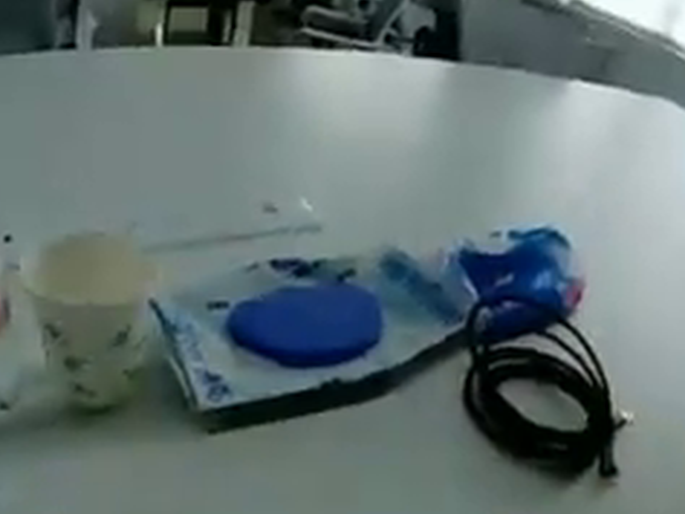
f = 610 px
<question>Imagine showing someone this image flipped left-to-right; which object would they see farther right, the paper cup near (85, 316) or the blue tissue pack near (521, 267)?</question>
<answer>the paper cup</answer>
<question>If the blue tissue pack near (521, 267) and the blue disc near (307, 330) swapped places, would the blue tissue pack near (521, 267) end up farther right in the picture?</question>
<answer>no</answer>
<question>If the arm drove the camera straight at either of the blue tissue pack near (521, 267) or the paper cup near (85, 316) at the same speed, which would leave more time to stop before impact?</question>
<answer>the blue tissue pack</answer>
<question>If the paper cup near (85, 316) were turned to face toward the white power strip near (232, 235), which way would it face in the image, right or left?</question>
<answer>right</answer>
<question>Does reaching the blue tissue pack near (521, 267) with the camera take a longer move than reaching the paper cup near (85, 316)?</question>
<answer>yes</answer>
